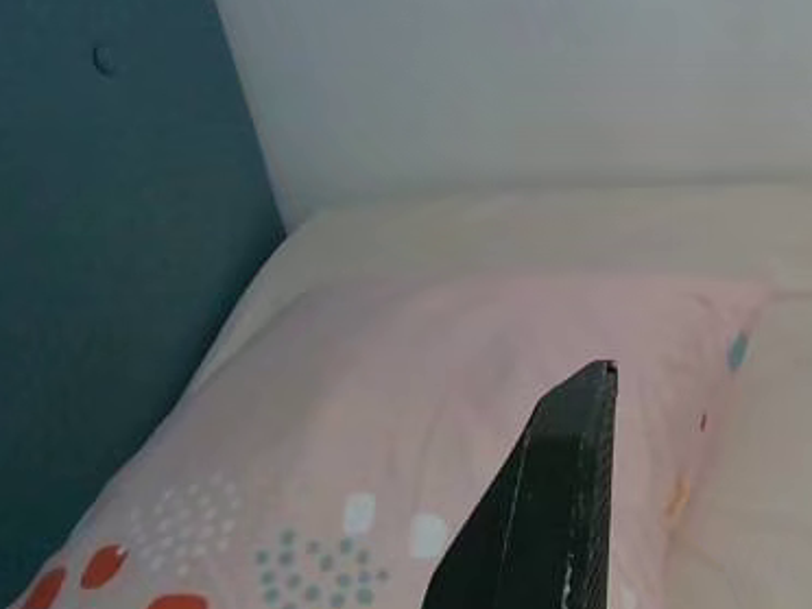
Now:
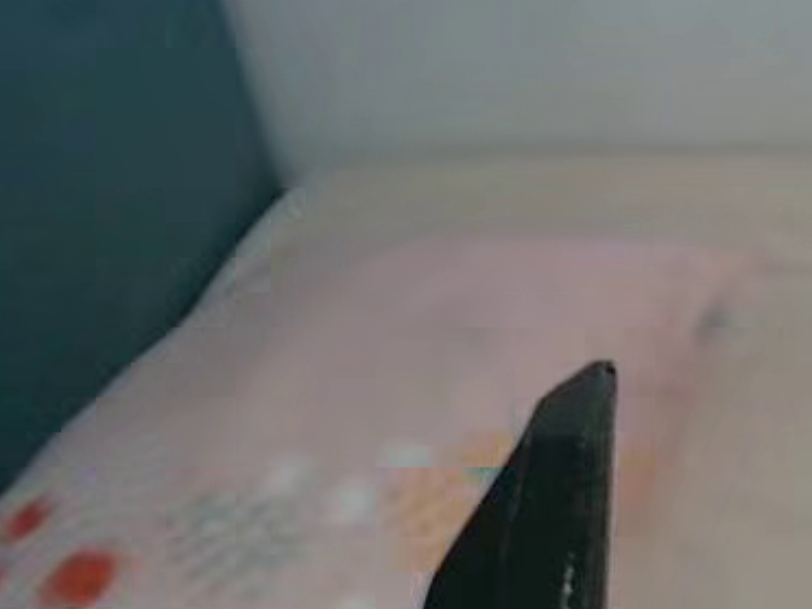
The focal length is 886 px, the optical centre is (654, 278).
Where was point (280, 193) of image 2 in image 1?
[286, 233]
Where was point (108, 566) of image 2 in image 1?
[199, 608]
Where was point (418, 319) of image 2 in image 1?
[467, 356]
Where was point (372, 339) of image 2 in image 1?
[425, 376]
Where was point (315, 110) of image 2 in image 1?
[316, 150]
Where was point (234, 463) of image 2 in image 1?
[309, 503]
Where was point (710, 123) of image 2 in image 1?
[706, 156]
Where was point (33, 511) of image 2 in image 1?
[112, 557]
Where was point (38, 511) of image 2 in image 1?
[116, 557]
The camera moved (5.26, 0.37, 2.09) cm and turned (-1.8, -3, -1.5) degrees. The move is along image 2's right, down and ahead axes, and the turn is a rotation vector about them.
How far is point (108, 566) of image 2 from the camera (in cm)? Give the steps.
Match in image 1: (199, 608)
Lens distortion: small
With the camera's turn undone = (199, 608) rotated by (1.8, 3, 1.5) degrees = (253, 558)
Shift in x = 253 - 108 = 145 px
Pixels from centre = 253 - 654 = -401 px
Depth = (focal length * move right - pixels from centre * move ahead) / shift = (886 * 5.26 - (-401) * 2.09) / 145 = (4660.36 - (-838.09)) / 145 = 5498.45 / 145 = 37.9 cm
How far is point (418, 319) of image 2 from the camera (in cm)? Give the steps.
Match in image 1: (467, 356)
Lens distortion: small
With the camera's turn undone = (467, 356) rotated by (1.8, 3, 1.5) degrees = (514, 323)
Shift in x = 514 - 418 = 96 px
Pixels from centre = 514 - 654 = -140 px
Depth = (focal length * move right - pixels from centre * move ahead) / shift = (886 * 5.26 - (-140) * 2.09) / 96 = (4660.36 - (-292.6)) / 96 = 4952.96 / 96 = 51.6 cm
